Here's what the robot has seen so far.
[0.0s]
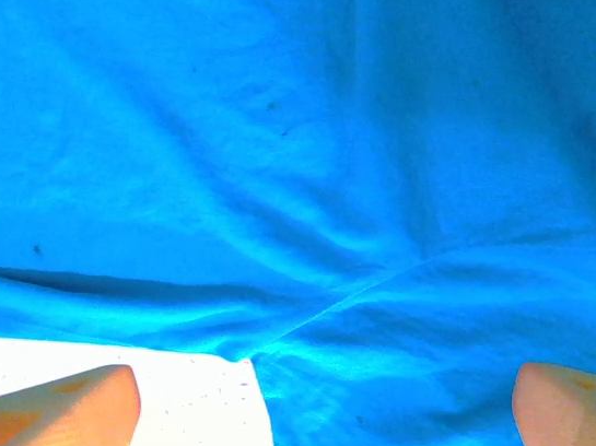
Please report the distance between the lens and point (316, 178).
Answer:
approx. 0.188m
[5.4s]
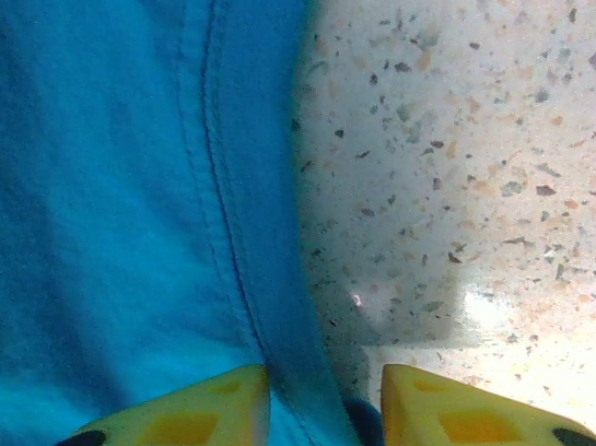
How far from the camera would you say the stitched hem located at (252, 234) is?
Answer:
approx. 0.088m
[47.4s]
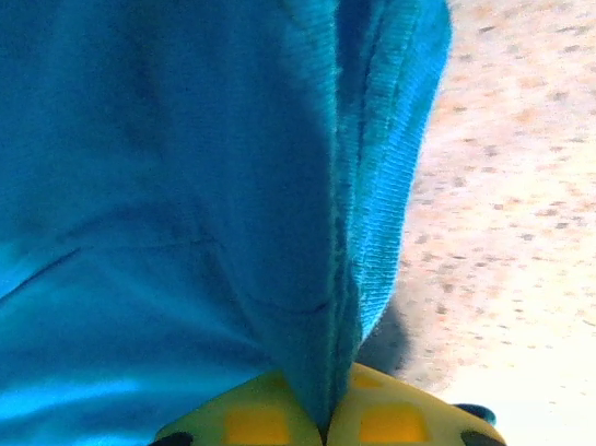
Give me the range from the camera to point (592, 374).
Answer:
approx. 0.188m
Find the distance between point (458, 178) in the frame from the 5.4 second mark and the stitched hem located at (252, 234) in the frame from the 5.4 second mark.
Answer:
approx. 0.043m
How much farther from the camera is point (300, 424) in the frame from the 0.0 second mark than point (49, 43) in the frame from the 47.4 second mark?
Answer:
0.128m
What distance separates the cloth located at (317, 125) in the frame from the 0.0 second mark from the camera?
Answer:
approx. 0.183m
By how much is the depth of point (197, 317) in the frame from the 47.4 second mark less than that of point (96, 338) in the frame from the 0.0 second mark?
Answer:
0.145m
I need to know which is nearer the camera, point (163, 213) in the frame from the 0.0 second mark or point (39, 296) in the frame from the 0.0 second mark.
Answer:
point (163, 213) in the frame from the 0.0 second mark
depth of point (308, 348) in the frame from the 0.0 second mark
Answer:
approx. 0.208m
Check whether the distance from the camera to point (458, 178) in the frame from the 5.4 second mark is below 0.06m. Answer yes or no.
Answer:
no
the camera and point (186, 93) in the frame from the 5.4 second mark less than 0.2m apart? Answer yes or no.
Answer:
yes
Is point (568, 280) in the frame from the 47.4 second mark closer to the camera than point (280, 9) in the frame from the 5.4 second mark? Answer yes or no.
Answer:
no
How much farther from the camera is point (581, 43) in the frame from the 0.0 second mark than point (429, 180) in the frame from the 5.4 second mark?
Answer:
0.057m
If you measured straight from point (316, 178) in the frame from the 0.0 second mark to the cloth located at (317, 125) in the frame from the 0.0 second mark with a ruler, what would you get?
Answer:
approx. 0.023m
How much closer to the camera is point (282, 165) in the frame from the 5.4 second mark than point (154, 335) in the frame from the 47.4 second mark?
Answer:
0.043m
